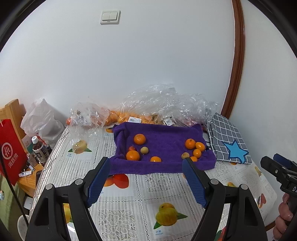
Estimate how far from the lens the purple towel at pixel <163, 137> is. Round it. Around 47 cm.
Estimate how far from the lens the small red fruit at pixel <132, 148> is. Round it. Around 36 cm.
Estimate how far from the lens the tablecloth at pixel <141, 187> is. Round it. Around 27 cm.
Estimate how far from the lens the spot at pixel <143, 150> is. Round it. Around 37 cm.
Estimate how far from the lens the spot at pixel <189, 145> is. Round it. Around 41 cm.
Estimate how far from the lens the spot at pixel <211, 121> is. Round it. Around 52 cm.
